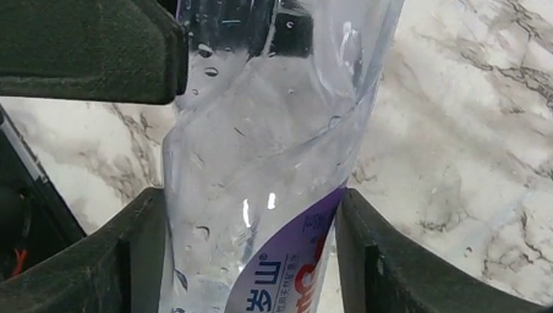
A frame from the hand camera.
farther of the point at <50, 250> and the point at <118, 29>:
the point at <50, 250>
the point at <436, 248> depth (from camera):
32.3 centimetres
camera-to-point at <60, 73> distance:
8.9 centimetres
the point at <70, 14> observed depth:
8.7 centimetres
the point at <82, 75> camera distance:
8.9 centimetres
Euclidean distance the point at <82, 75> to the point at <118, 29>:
1.0 centimetres
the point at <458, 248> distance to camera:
31.9 centimetres
